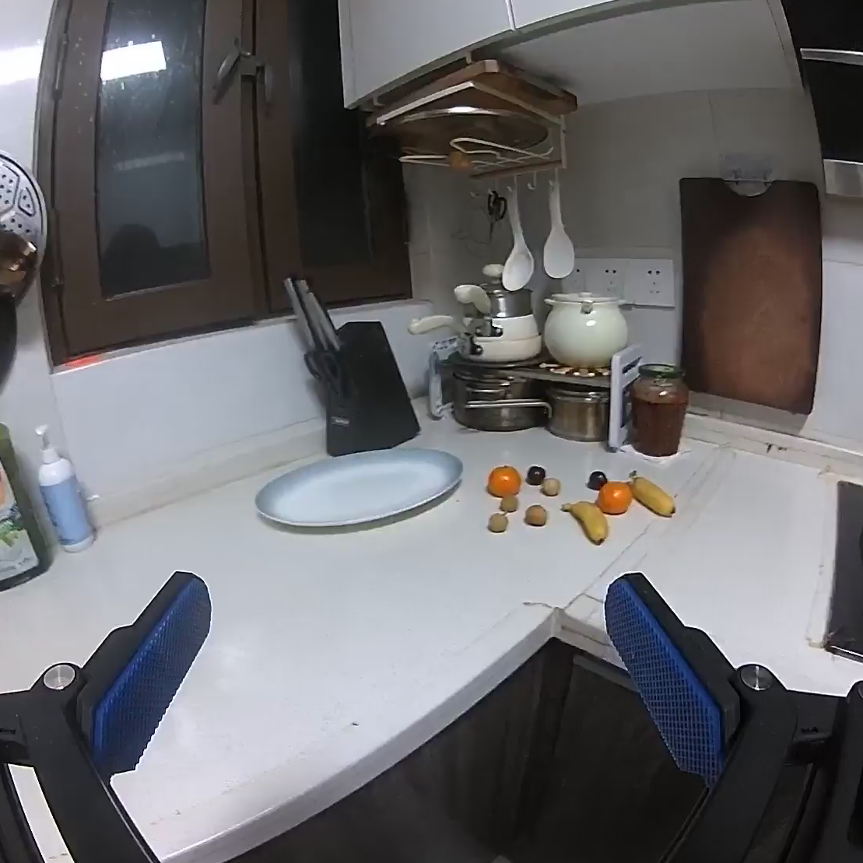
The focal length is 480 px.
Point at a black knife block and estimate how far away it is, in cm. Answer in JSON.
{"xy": [372, 415], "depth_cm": 83.4}
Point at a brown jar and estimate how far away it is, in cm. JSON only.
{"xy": [657, 394], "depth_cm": 70.7}
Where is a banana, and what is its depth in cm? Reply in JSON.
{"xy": [588, 513], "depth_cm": 55.5}
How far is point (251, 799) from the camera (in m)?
0.249
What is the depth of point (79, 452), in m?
0.615
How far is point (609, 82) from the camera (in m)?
0.613
